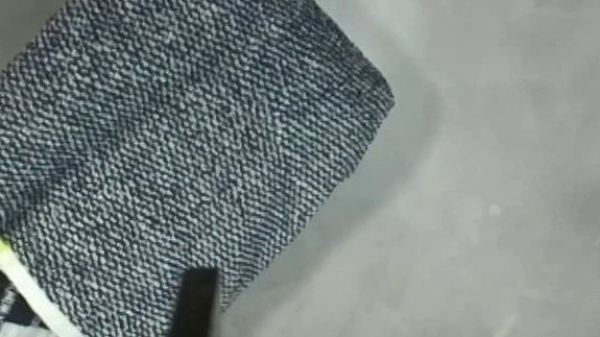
Q1. I'd like the distance from the camera to the surface at 457,129. A rough figure will do.
A1. Around 442 mm.

Q2. How far would I have to move to get from the surface at 223,115 to the surface at 409,320 in a straight line? A rough figure will do.
A2. Around 220 mm.

Q3. Less than 200 mm between the lens and the surface at 223,115?
A3. Nope.

Q4. Is the surface at 290,205 farther from the camera than the surface at 409,320, or is it the other way around?
A4. The surface at 409,320.

